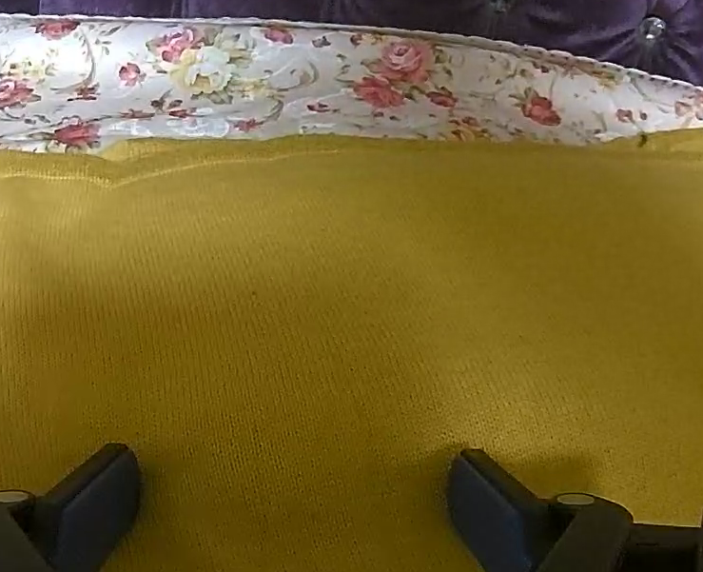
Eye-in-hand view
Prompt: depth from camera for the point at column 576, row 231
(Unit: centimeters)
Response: 23.4

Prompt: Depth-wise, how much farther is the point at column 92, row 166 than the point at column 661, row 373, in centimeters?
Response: 4.5

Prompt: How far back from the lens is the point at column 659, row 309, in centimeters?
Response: 21.0

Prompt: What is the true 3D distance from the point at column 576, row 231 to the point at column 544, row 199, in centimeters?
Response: 1.9

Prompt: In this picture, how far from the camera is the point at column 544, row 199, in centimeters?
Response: 24.6

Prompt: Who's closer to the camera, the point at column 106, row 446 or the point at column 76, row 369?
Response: point at column 106, row 446

